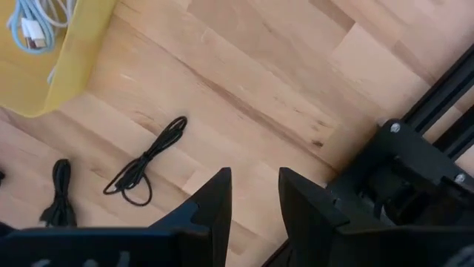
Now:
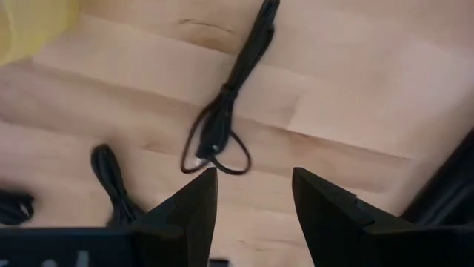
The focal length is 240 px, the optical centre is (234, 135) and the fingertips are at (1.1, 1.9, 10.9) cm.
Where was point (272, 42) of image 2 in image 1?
[181, 138]
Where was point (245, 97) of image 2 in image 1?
[161, 161]
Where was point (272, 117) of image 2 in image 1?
[175, 178]
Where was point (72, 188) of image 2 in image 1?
[34, 178]
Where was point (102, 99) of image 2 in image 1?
[78, 134]
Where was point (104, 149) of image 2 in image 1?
[64, 162]
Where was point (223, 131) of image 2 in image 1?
[135, 177]
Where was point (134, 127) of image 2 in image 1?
[89, 155]
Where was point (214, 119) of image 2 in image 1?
[134, 168]
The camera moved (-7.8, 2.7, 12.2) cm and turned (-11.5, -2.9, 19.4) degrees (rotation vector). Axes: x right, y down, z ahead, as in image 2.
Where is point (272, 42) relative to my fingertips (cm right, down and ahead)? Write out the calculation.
Same point in image 1: (181, 138)
Lens distortion: small
Without the rotation = (181, 138) rotated by (11.5, 2.9, -19.4) degrees = (189, 106)
Disparity in x = 189 - 272 = -83 px
Pixels from centre = 189 - 234 = -45 px
Depth = (focal length · move right - pixels from centre · move ahead) / disparity = (240 · (-7.8) - (-45) · 12.2) / (-83) = (-1872 - (-549)) / (-83) = -1323 / (-83) = 15.9 cm
Right of the camera = (x - centre x) · depth / focal length = (272 - 234) · 15.9 / 240 = 2.5 cm
Down from the camera = (y - centre y) · depth / focal length = (42 - 135) · 15.9 / 240 = -6.2 cm
Offset = (right, down, depth) - fingertips = (2.5, -6.2, 15.9) - (1.1, 1.9, 10.9) = (1.4, -8.1, 5.0) cm
Is that point where the fingertips would close? no
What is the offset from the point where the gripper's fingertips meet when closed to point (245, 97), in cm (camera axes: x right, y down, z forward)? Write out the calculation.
Same point in image 1: (161, 161)
Lens distortion: small
Without the rotation = (161, 161) rotated by (11.5, 2.9, -19.4) degrees = (179, 134)
Disparity in x = 179 - 245 = -66 px
Pixels from centre = 179 - 234 = -55 px
Depth = (focal length · move right - pixels from centre · move ahead) / disparity = (240 · (-7.8) - (-55) · 12.2) / (-66) = (-1872 - (-671)) / (-66) = -1201 / (-66) = 18.2 cm
Right of the camera = (x - centre x) · depth / focal length = (245 - 234) · 18.2 / 240 = 0.8 cm
Down from the camera = (y - centre y) · depth / focal length = (97 - 135) · 18.2 / 240 = -2.9 cm
Offset = (right, down, depth) - fingertips = (0.8, -2.9, 18.2) - (1.1, 1.9, 10.9) = (-0.3, -4.8, 7.3) cm
Is that point where the fingertips would close? no
